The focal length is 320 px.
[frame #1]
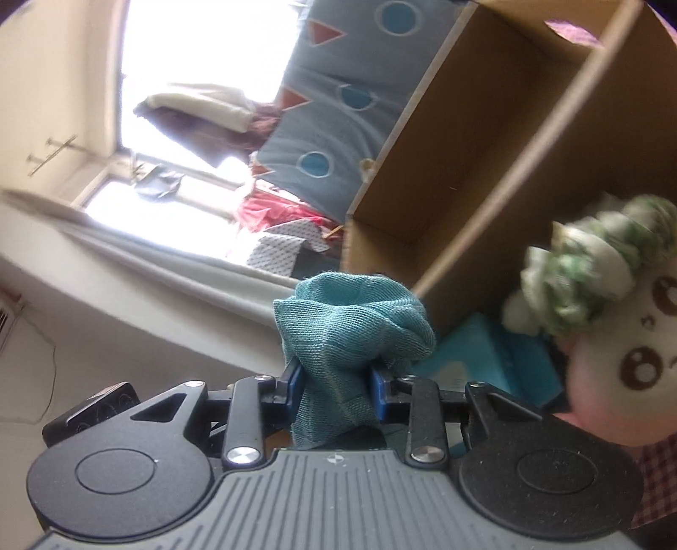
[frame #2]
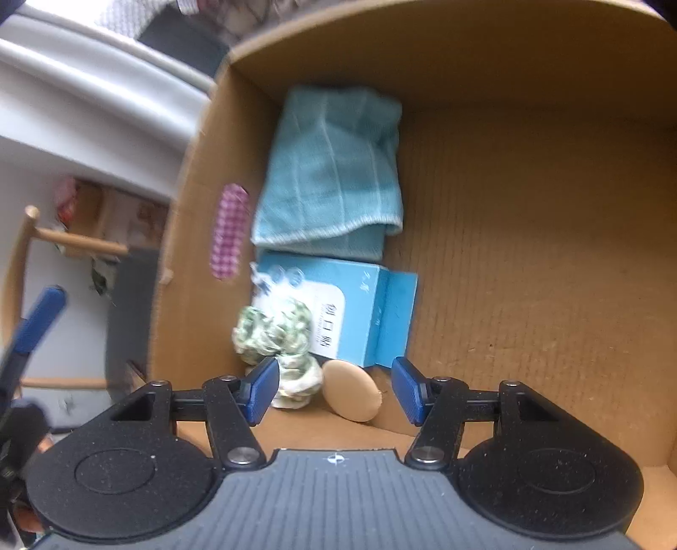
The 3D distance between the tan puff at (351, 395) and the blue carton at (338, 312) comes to 6.0 centimetres.
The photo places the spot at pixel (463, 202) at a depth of 20.8 centimetres.
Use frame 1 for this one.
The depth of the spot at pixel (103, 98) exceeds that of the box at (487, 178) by 106.5 centimetres.
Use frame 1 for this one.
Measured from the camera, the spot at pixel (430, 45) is 116.8 centimetres away.
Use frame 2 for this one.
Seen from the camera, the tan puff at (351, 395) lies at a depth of 21.3 centimetres.
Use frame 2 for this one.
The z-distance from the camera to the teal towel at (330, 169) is 21.1 centimetres.
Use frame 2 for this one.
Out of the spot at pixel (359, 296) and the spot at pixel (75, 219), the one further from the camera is the spot at pixel (75, 219).
